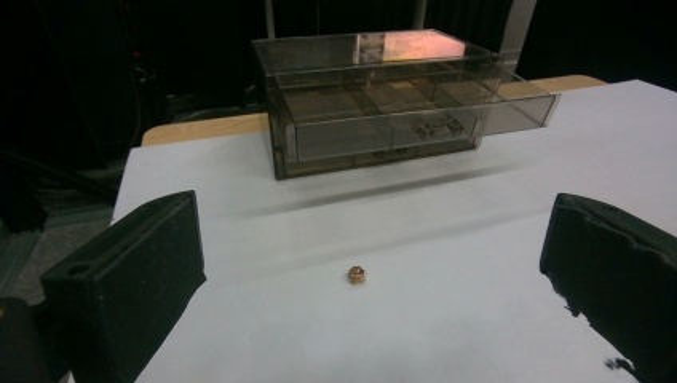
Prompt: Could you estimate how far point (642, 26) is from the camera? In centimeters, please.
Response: 91.5 centimeters

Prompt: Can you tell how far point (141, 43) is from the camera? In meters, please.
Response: 1.624 meters

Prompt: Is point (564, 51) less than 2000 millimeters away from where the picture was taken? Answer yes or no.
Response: yes

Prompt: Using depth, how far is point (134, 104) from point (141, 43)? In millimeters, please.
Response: 505 millimeters

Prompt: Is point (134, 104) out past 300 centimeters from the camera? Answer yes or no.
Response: no

